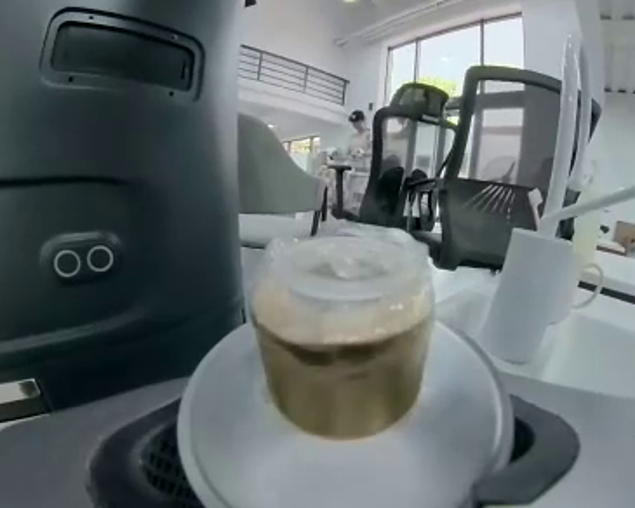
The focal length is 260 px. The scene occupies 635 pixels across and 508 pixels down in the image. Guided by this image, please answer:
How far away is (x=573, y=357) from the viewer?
0.18 meters

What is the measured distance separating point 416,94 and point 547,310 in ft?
3.97

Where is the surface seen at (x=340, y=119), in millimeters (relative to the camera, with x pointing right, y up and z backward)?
(558, 3603, -6480)

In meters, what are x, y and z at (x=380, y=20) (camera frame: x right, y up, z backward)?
(1.318, 5.346, -4.615)

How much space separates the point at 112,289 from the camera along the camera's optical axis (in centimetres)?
18.7

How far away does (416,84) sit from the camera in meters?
1.03

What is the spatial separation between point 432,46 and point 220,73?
6656mm

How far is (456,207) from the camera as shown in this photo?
0.73 m

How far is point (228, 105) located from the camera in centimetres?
25.1

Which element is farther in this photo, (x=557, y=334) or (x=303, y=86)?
(x=303, y=86)

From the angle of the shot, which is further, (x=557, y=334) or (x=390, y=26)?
(x=390, y=26)

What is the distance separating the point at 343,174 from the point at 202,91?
1.32 meters

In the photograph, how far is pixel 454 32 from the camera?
3.99 meters

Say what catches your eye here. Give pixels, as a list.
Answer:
- frosted bottle [343,369]

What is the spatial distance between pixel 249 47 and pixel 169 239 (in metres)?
6.46

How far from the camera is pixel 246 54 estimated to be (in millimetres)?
4793

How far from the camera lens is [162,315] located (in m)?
0.23

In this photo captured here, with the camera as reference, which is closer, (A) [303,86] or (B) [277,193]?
(B) [277,193]
